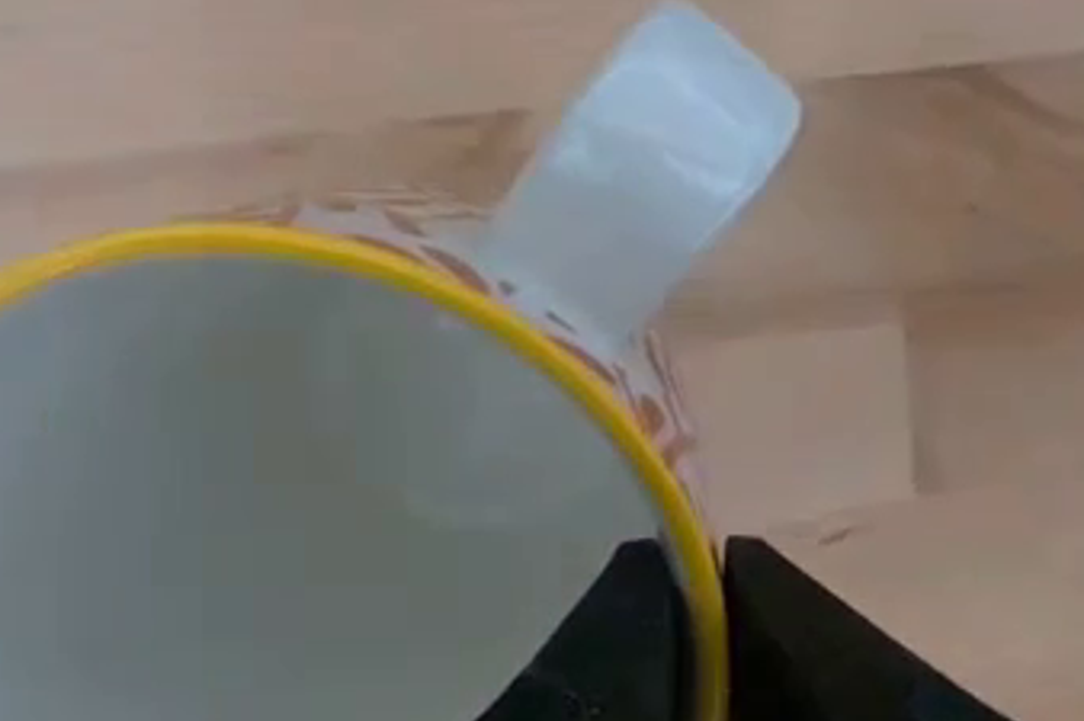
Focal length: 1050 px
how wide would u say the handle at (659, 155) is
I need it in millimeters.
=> 17 mm
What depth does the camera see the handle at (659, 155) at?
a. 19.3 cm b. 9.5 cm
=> b
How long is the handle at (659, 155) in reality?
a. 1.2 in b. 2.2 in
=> a
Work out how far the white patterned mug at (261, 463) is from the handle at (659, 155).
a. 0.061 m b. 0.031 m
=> a
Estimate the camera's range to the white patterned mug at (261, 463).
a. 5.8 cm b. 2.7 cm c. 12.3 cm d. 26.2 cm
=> c
